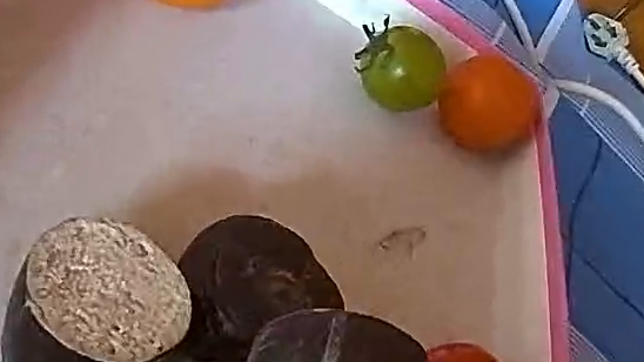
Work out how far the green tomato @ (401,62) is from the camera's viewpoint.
26 cm
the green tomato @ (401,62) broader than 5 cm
No
